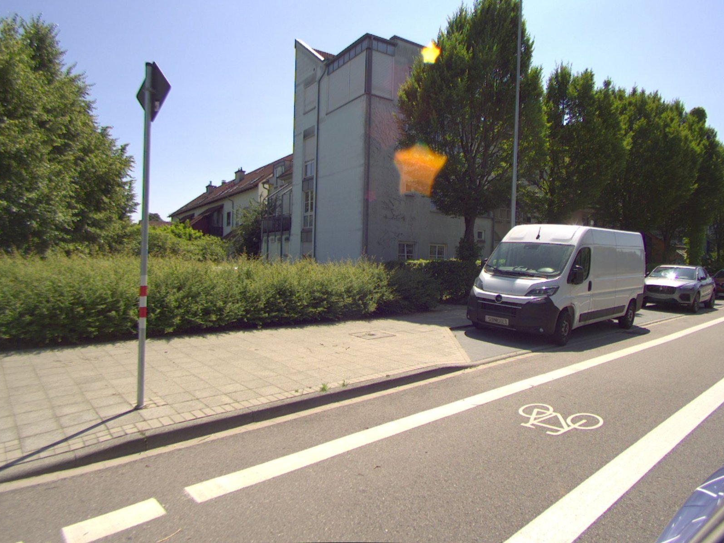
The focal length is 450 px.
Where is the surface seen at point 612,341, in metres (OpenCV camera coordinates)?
(5.09, 1.38, 9.31)

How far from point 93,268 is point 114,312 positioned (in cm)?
130

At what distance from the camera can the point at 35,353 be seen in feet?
19.7

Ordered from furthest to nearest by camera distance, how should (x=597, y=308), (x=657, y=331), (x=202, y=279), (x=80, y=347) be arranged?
(x=657, y=331)
(x=597, y=308)
(x=202, y=279)
(x=80, y=347)

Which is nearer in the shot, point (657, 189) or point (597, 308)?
point (597, 308)

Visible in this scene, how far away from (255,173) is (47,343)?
40.9 metres

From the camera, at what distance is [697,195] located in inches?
1114

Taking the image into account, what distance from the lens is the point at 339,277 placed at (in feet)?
35.3

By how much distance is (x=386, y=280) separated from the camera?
11416 millimetres

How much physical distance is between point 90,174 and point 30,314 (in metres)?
13.9

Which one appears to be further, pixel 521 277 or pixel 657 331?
pixel 657 331

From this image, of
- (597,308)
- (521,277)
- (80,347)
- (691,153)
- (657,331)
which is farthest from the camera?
(691,153)

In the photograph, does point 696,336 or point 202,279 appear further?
point 696,336

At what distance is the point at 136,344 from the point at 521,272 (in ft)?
24.2

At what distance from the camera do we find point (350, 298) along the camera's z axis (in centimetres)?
1045

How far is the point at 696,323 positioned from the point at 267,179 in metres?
28.6

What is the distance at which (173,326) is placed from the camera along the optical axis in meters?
7.73

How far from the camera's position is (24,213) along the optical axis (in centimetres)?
1080

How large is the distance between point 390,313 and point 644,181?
61.5 feet

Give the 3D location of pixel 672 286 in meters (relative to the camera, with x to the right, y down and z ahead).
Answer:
(11.01, 0.50, 16.24)

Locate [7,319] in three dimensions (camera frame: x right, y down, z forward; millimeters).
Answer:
(-4974, 650, 6180)

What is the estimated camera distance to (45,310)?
6.47 metres

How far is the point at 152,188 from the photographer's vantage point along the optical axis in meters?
4.33
